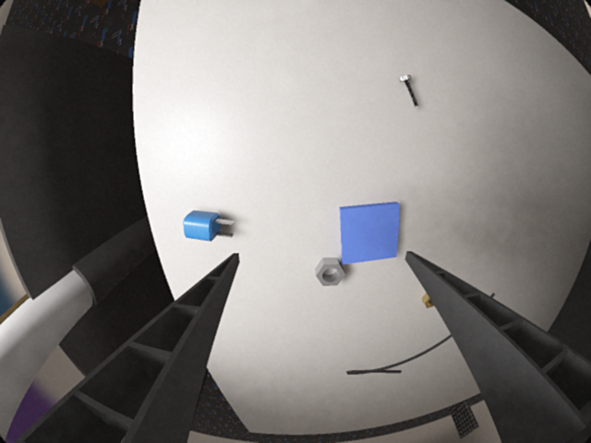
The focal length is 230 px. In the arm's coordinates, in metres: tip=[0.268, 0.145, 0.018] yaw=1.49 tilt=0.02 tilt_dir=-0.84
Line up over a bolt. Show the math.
Bolt: at (409, 88)
Where the gripper would land: (312, 196)
Error right in the picture ~ 0.086 m
Error up in the picture ~ 0.104 m
Picture right, in the arm's axes = (cos(yaw), sin(yaw)) = (cos(1.49), sin(1.49)) = (0.081, 0.997)
Picture up, in the arm's axes = (-sin(yaw), cos(yaw)) = (-0.997, 0.081)
Move = error right * picture right + error up * picture up = 0.086 * (0.081, 0.997) + 0.104 * (-0.997, 0.081) = (-0.097, 0.094) m
New position = tip + move = (0.268, 0.145) + (-0.097, 0.094) = (0.171, 0.239) m
Distance to move = sqrt((-0.097)**2 + 0.094**2) = 0.135 m
Already lined up (within 0.02 m)? 0.135 >= 0.02, so no
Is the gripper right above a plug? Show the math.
Plug: at (204, 225)
Where the gripper would land: (312, 196)
Error right in the picture ~ -0.094 m
Error up in the picture ~ -0.019 m
Picture right, in the arm's axes = (cos(yaw), sin(yaw)) = (cos(1.49), sin(1.49)) = (0.081, 0.997)
Picture up, in the arm's axes = (-sin(yaw), cos(yaw)) = (-0.997, 0.081)
Move = error right * picture right + error up * picture up = -0.094 * (0.081, 0.997) + (-0.019) * (-0.997, 0.081) = (0.011, -0.095) m
New position = tip + move = (0.268, 0.145) + (0.011, -0.095) = (0.279, 0.050) m
Distance to move = sqrt(0.011**2 + (-0.095)**2) = 0.096 m
Lined up (within 0.02 m)? 0.096 >= 0.02, so no
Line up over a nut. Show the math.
Nut: at (331, 277)
Where the gripper would land: (312, 196)
Error right in the picture ~ 0.022 m
Error up in the picture ~ -0.084 m
Picture right, in the arm's axes = (cos(yaw), sin(yaw)) = (cos(1.49), sin(1.49)) = (0.081, 0.997)
Picture up, in the arm's axes = (-sin(yaw), cos(yaw)) = (-0.997, 0.081)
Move = error right * picture right + error up * picture up = 0.022 * (0.081, 0.997) + (-0.084) * (-0.997, 0.081) = (0.086, 0.015) m
New position = tip + move = (0.268, 0.145) + (0.086, 0.015) = (0.354, 0.160) m
Distance to move = sqrt(0.086**2 + 0.015**2) = 0.087 m
Already lined up (within 0.02 m)? 0.087 >= 0.02, so no
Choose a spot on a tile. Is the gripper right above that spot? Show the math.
Tile: at (368, 232)
Where the gripper would land: (312, 196)
Error right in the picture ~ 0.054 m
Error up in the picture ~ -0.032 m
Picture right, in the arm's axes = (cos(yaw), sin(yaw)) = (cos(1.49), sin(1.49)) = (0.081, 0.997)
Picture up, in the arm's axes = (-sin(yaw), cos(yaw)) = (-0.997, 0.081)
Move = error right * picture right + error up * picture up = 0.054 * (0.081, 0.997) + (-0.032) * (-0.997, 0.081) = (0.036, 0.051) m
New position = tip + move = (0.268, 0.145) + (0.036, 0.051) = (0.304, 0.196) m
Distance to move = sqrt(0.036**2 + 0.051**2) = 0.062 m
Lined up (within 0.02 m)? 0.062 >= 0.02, so no
